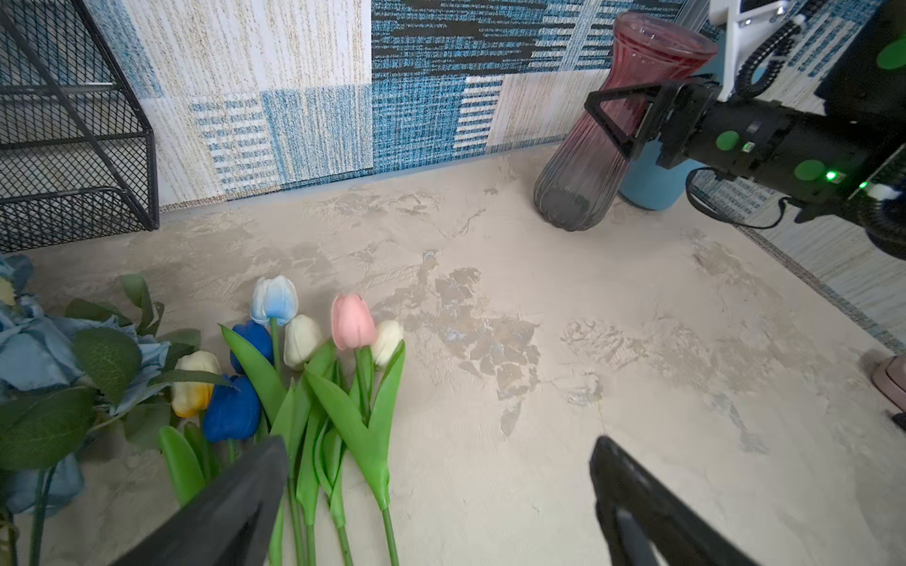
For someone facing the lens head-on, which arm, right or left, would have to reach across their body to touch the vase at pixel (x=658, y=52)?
right
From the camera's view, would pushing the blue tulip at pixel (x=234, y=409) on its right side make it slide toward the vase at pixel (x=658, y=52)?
no
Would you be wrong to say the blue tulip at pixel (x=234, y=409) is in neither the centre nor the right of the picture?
no
